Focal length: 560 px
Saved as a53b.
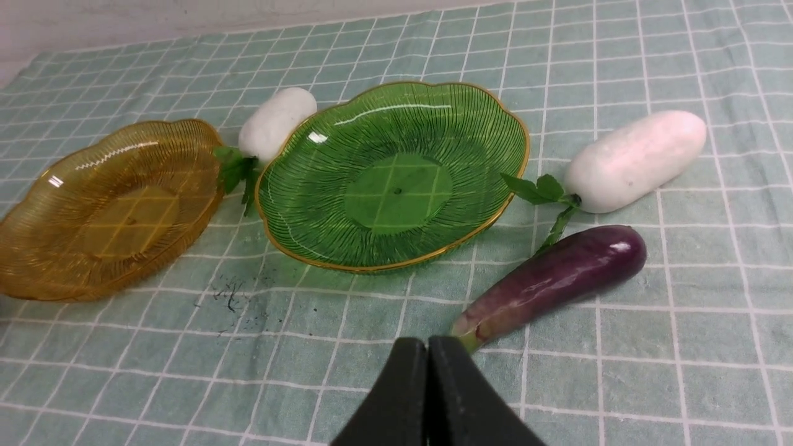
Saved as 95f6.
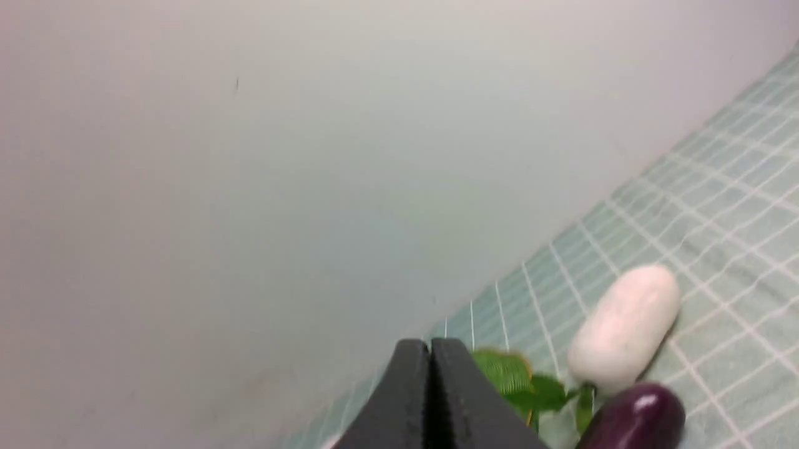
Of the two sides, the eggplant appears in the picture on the right.
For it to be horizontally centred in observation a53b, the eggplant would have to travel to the left.
